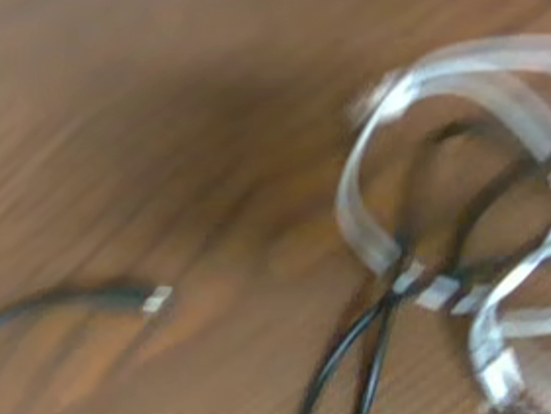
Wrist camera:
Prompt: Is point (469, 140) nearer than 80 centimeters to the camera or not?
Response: Yes.

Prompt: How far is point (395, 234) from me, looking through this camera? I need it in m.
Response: About 0.290 meters.

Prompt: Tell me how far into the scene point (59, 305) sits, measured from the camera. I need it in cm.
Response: About 27.9 centimeters.

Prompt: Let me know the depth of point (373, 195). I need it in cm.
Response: About 29.7 centimeters.

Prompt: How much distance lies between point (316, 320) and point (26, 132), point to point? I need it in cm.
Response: About 17.2 centimeters.

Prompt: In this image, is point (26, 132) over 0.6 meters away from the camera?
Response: No.

